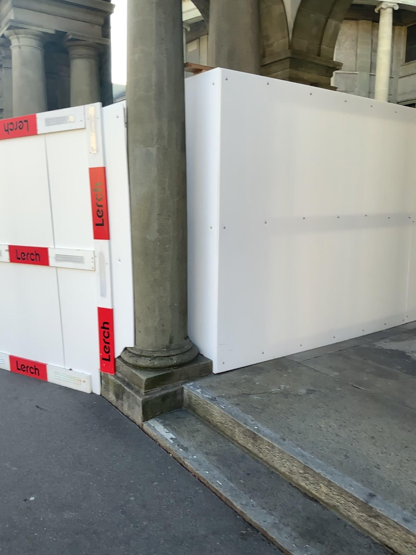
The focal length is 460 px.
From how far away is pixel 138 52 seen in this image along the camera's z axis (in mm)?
2914

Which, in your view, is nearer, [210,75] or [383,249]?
[210,75]

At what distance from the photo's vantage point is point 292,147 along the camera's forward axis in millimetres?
3445

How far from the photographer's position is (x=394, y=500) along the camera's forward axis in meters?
1.99

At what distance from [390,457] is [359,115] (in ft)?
9.17

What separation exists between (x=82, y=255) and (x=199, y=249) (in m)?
0.88

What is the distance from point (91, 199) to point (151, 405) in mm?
1492

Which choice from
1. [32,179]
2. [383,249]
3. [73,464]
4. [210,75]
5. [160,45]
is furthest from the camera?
[383,249]

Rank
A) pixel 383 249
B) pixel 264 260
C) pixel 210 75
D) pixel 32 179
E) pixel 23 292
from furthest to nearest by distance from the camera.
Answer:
pixel 383 249 → pixel 23 292 → pixel 32 179 → pixel 264 260 → pixel 210 75

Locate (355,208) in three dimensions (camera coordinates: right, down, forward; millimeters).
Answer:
(1290, -551, 4008)

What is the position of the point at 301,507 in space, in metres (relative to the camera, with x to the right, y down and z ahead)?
(0.45, 1.12, 2.18)

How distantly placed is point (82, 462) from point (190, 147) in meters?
2.20

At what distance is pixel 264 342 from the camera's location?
3543mm

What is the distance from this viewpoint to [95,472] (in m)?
2.54

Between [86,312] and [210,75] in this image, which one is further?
[86,312]

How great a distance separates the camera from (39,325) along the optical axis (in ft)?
12.8

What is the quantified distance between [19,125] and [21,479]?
258 centimetres

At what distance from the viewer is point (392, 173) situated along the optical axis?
4.28 metres

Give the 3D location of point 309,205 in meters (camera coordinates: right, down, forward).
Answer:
(0.81, -0.52, 3.64)

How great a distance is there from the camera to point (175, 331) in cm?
328

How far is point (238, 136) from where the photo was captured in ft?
10.5

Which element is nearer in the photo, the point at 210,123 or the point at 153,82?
the point at 153,82

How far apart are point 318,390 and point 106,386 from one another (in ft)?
5.10
